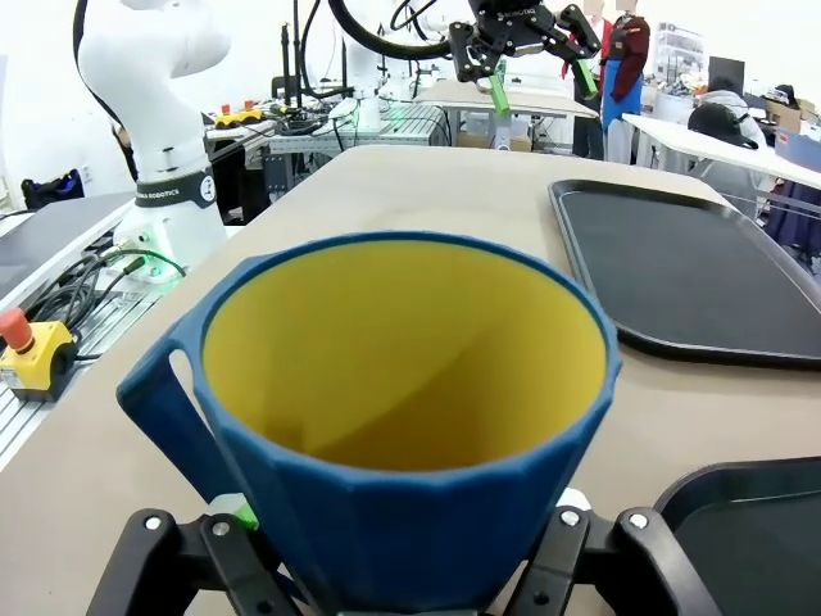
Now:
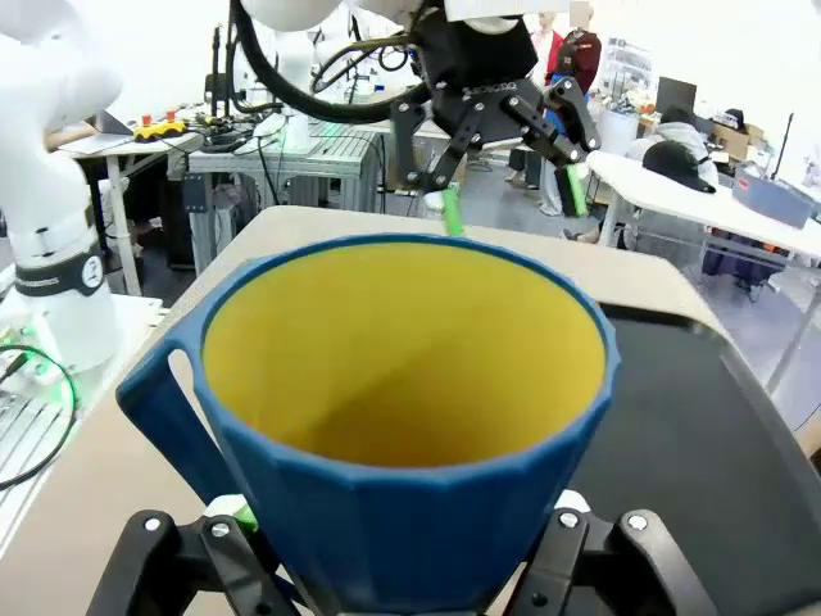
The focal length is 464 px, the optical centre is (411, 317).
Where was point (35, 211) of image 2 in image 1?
[162, 133]
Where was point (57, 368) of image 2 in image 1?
[172, 269]
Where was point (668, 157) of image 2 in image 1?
[712, 118]
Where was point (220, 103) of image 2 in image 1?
[292, 98]
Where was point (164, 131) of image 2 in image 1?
[244, 118]
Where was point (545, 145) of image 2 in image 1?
[560, 46]
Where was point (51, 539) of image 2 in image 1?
[185, 305]
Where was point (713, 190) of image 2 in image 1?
[756, 146]
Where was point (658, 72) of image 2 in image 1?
[708, 53]
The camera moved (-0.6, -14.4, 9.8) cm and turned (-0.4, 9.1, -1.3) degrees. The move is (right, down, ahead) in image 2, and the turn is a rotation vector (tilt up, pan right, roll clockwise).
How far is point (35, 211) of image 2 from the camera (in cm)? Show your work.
In image 1: (162, 133)
Lens distortion: too large to triangulate
Estimated depth ≈ 36.5 cm
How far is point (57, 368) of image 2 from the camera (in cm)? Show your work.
In image 1: (172, 269)
Lens distortion: too large to triangulate
Estimated depth ≈ 44.0 cm
